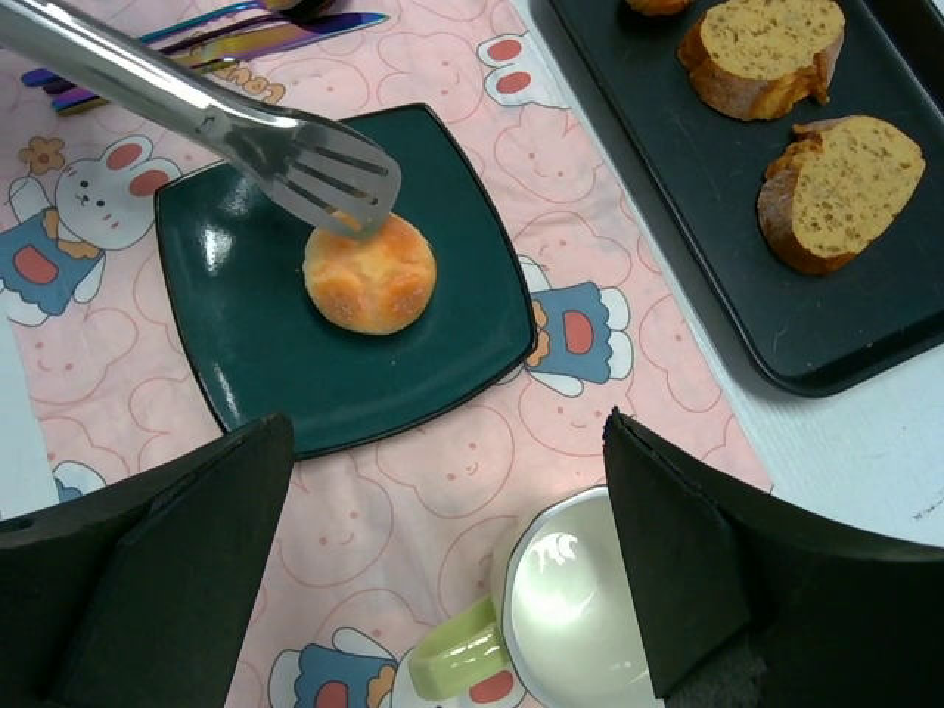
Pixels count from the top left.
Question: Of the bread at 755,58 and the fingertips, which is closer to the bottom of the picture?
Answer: the fingertips

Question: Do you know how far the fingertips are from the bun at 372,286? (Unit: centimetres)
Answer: 16.3 cm

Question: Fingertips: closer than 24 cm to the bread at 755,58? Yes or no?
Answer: no

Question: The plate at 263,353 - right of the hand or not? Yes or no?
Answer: no

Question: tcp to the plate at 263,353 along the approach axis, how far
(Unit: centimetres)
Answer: 11.9 cm

